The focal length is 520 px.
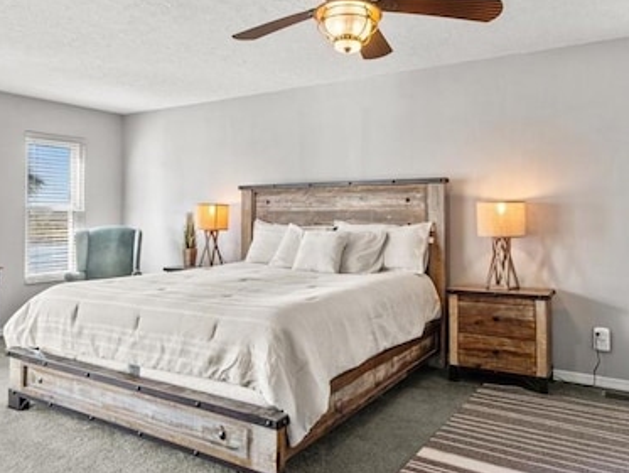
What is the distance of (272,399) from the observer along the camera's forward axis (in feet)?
7.57

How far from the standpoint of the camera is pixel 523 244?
13.4 feet

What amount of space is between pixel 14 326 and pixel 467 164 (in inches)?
137

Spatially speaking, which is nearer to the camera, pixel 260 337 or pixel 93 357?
pixel 260 337

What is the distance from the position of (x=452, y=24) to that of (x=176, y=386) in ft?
9.24

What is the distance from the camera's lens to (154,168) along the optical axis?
20.8ft

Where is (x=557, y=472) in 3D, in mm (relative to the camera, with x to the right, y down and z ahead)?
(1161, 1119, 2495)

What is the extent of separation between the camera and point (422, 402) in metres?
3.50

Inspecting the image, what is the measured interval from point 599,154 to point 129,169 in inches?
206

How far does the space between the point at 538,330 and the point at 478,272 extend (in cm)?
78

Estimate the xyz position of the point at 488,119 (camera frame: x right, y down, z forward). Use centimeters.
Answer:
(142, -96, 419)

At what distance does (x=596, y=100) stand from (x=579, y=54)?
0.37m

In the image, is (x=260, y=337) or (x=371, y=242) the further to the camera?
(x=371, y=242)

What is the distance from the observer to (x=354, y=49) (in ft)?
7.62

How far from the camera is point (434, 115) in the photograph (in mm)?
4427

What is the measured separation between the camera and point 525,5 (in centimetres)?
313

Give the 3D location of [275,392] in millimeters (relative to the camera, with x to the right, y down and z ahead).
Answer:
(-165, 677, 2311)

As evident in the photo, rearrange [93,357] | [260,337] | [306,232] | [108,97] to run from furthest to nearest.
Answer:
[108,97], [306,232], [93,357], [260,337]

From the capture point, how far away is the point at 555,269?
12.9 ft

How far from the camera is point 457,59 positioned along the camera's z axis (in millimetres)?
4212

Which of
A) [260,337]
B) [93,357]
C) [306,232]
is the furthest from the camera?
[306,232]

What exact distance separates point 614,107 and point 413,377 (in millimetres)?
2495
